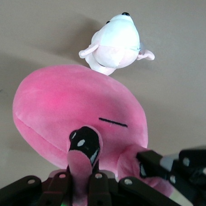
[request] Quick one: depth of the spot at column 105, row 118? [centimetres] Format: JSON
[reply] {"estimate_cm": 17.6}
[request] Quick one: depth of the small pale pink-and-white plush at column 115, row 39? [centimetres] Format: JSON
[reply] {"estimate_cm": 34.9}
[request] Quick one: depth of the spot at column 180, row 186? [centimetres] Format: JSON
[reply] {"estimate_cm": 18.6}
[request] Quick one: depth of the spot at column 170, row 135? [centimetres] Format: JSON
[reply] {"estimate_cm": 67.2}
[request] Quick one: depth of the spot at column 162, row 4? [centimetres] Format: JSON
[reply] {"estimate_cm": 50.4}
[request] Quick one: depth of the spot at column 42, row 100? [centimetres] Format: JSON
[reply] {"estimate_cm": 18.1}
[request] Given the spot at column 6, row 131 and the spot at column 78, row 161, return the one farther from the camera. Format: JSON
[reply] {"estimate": "spot at column 6, row 131"}
